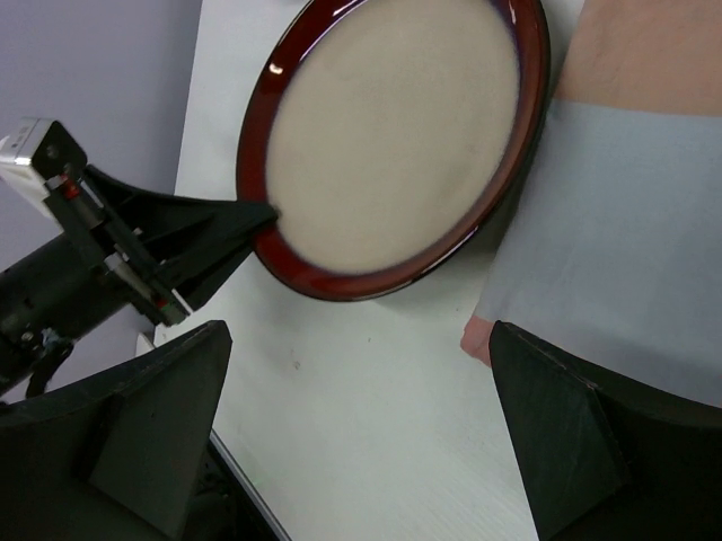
(1) what is distance of the spot at (x=209, y=410) to the camera
Solution: Looks like 0.130 m.
(2) Depth of the spot at (x=325, y=230) from the viewer?
Solution: I'd estimate 0.266 m.
(3) Give me the depth of the spot at (x=401, y=478).
Solution: Close to 0.272 m.
(4) Estimate the distance from the camera to the spot at (x=77, y=349).
Solution: Somewhere near 0.557 m.
(5) What's the camera depth reading for the spot at (x=587, y=25)?
Solution: Depth: 0.190 m.
